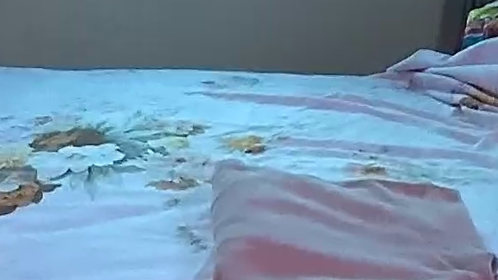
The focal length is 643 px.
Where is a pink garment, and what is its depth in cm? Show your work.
Position in the image: (351, 247)
Edge pixels: (212, 240), (497, 259)
Size in pixels = √((497 - 212)² + (259 - 240)²) = 286 px
True size ≈ 24.3 cm
Distance = focal length · true size / size in pixels = 643 · 24.3 / 286 = 54.6 cm
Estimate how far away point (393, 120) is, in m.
1.03
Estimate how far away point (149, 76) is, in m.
1.30
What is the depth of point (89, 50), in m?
1.95
